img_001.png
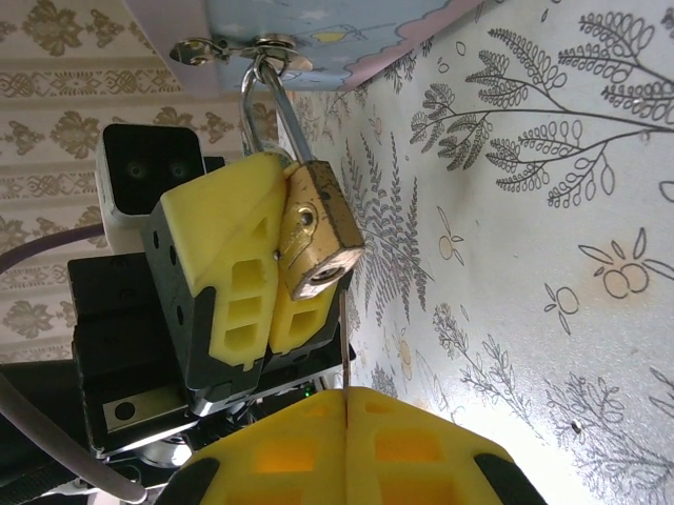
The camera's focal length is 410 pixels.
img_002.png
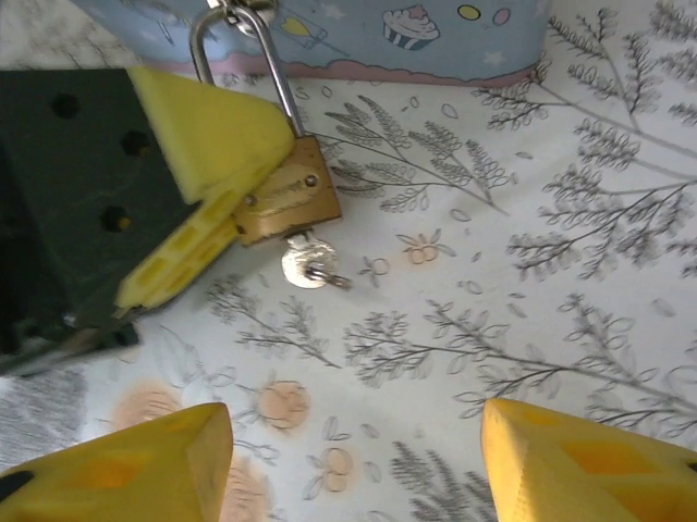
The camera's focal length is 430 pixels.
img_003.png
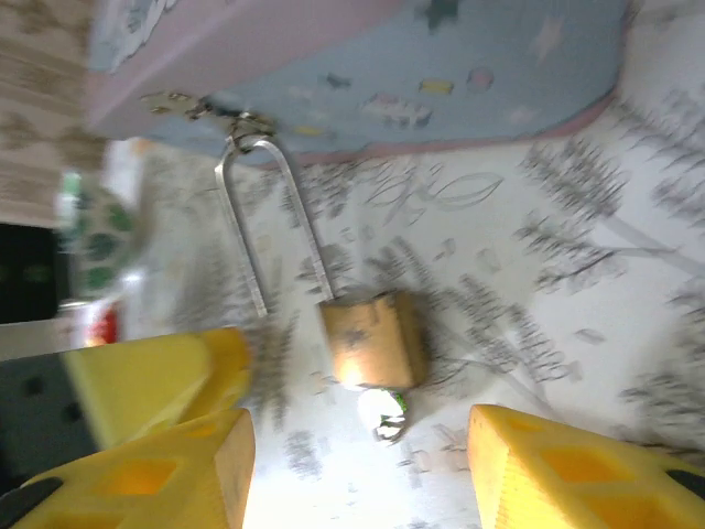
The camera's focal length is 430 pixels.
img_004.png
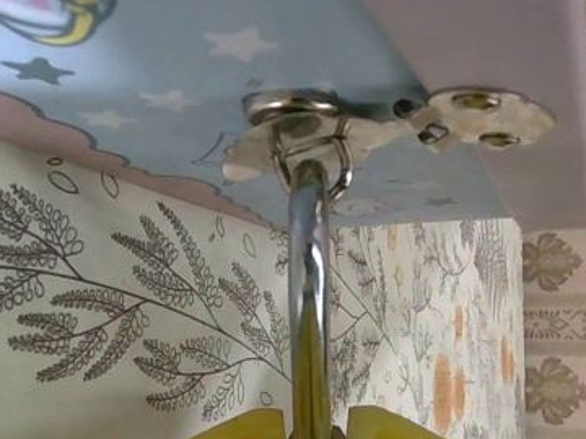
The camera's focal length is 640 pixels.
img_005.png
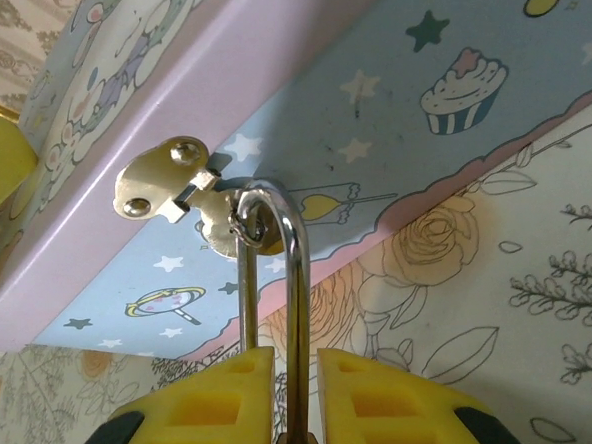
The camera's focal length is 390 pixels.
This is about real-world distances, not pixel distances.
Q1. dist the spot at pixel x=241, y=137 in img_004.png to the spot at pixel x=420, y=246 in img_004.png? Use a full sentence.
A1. A straight line from the spot at pixel x=241, y=137 in img_004.png to the spot at pixel x=420, y=246 in img_004.png would be 22.2cm long.

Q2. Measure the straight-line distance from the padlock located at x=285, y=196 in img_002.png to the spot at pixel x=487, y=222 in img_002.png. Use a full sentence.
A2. A string stretched from the padlock located at x=285, y=196 in img_002.png to the spot at pixel x=487, y=222 in img_002.png would measure 6.3cm.

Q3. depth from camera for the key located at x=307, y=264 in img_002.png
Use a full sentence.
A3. The key located at x=307, y=264 in img_002.png sits 12.3cm from the camera.

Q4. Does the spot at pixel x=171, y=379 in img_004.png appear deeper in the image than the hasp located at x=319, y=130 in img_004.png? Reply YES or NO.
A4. YES

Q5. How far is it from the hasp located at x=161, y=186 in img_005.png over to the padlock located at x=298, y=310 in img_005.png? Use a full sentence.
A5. As the crow flies, the hasp located at x=161, y=186 in img_005.png to the padlock located at x=298, y=310 in img_005.png is 3.5cm.

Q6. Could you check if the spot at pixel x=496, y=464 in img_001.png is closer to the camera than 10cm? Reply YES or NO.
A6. YES

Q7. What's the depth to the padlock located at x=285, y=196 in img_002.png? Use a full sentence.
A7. The photo places the padlock located at x=285, y=196 in img_002.png at a depth of 11.7cm.

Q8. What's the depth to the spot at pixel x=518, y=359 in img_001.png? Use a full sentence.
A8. The photo places the spot at pixel x=518, y=359 in img_001.png at a depth of 10.1cm.

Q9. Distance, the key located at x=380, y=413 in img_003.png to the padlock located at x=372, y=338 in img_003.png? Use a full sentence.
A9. The 3D distance between the key located at x=380, y=413 in img_003.png and the padlock located at x=372, y=338 in img_003.png comes to 2.9cm.

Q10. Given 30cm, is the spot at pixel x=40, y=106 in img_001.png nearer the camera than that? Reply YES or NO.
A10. NO

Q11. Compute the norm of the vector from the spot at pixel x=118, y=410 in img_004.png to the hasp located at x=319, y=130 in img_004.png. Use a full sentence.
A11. Going straight from the spot at pixel x=118, y=410 in img_004.png to the hasp located at x=319, y=130 in img_004.png covers 6.3cm.

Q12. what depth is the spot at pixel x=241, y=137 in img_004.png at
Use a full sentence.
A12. Relative to the camera, the spot at pixel x=241, y=137 in img_004.png sits at a depth of 8.1cm.

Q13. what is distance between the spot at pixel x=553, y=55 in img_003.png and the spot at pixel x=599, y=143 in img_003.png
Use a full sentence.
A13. In the real scene, the spot at pixel x=553, y=55 in img_003.png and the spot at pixel x=599, y=143 in img_003.png are separated by 2.6cm, point to point.

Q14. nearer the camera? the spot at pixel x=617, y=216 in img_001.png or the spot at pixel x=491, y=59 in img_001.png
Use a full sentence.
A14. Of the spot at pixel x=617, y=216 in img_001.png and the spot at pixel x=491, y=59 in img_001.png, nearest the camera position is the spot at pixel x=617, y=216 in img_001.png.

